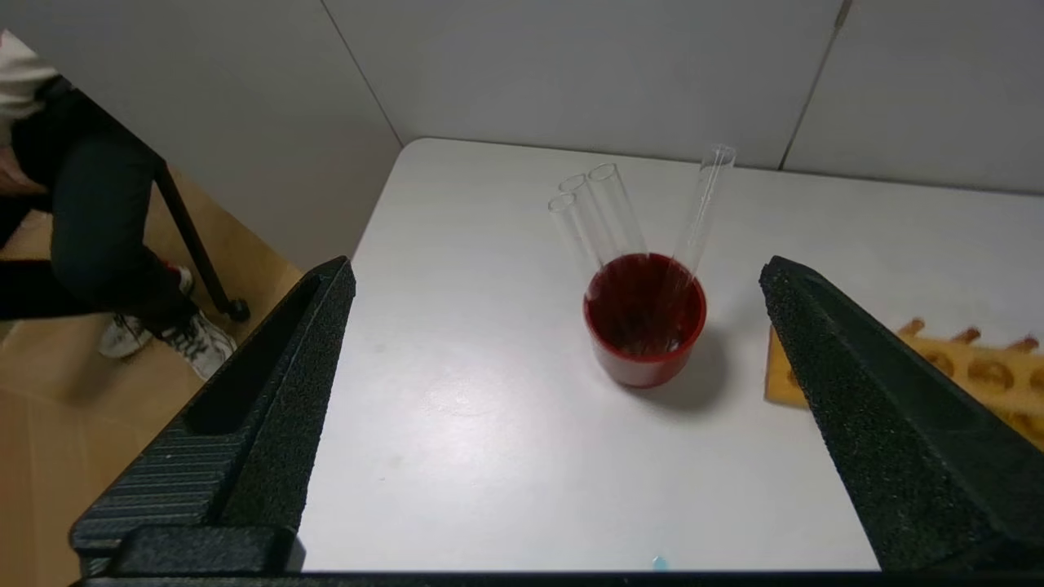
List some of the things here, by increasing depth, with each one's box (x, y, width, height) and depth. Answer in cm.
- red cup: [583, 254, 123, 134], 40.6 cm
- clear glass test tube: [673, 144, 64, 132], 50.1 cm
- black and white sneaker: [158, 311, 79, 70], 135.4 cm
- black and white sneaker: [98, 266, 96, 93], 150.7 cm

